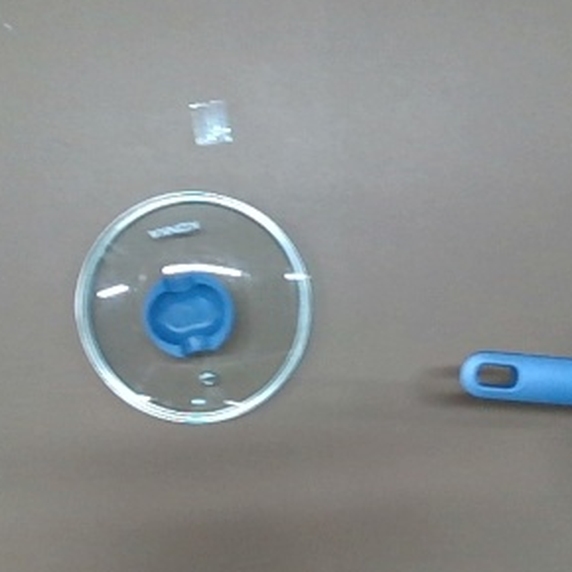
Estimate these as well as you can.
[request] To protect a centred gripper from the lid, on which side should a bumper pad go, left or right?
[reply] left
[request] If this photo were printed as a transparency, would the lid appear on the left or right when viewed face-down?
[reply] right
